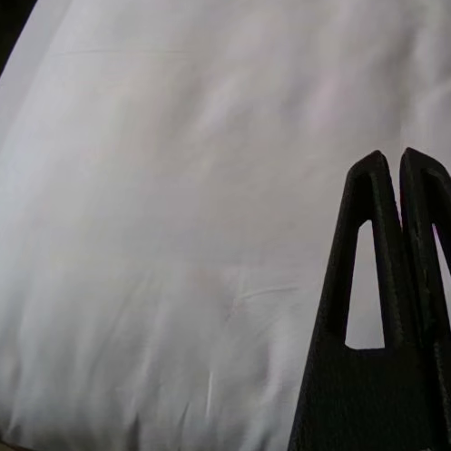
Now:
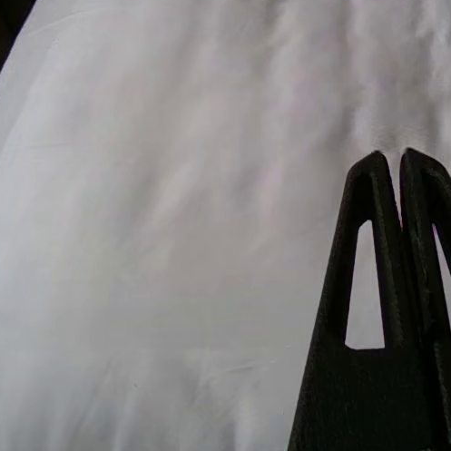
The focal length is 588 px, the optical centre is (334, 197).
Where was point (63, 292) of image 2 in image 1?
[100, 198]
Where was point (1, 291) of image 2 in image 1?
[37, 193]
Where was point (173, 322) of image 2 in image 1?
[212, 237]
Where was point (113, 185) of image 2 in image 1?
[157, 94]
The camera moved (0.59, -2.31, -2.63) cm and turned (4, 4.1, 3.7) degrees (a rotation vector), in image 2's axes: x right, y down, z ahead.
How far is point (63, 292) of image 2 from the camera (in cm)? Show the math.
In image 1: (100, 198)
Lens distortion: small
With the camera's turn undone = (100, 198) rotated by (-4, -4.1, -3.7) degrees = (51, 257)
Disparity in y = 257 − 292 = -35 px
Pixels from centre = 257 − 197 = 60 px
Depth = (focal length × move down − pixels from centre × move ahead) ÷ disparity = (588 × (-2.31) − 60 × (-2.63)) ÷ (-35) = (-1358.28 − (-157.8)) ÷ (-35) = -1200.48 ÷ (-35) = 34.3 cm
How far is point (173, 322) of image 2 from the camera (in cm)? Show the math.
In image 1: (212, 237)
Lens distortion: small
With the camera's turn undone = (212, 237) rotated by (-4, -4.1, -3.7) degrees = (171, 289)
Disparity in y = 289 − 322 = -33 px
Pixels from centre = 289 − 197 = 92 px
Depth = (focal length × move down − pixels from centre × move ahead) ÷ disparity = (588 × (-2.31) − 92 × (-2.63)) ÷ (-33) = (-1358.28 − (-241.96)) ÷ (-33) = -1116.32 ÷ (-33) = 33.8 cm
